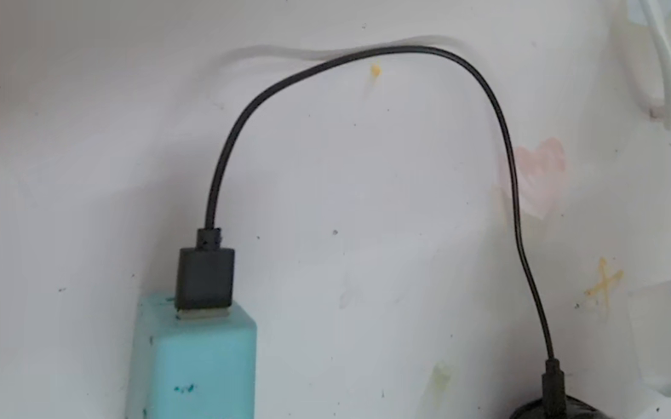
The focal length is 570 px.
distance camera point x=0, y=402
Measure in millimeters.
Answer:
Depth: 174 millimeters.
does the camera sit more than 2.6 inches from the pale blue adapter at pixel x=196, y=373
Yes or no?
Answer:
yes
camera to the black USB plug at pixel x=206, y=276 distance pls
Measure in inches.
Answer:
Depth: 6.5 inches.
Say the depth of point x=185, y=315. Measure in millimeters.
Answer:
The camera is 164 millimeters from point x=185, y=315.
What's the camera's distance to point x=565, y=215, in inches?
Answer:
That's 9.8 inches.
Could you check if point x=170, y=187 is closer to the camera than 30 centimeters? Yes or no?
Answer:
yes
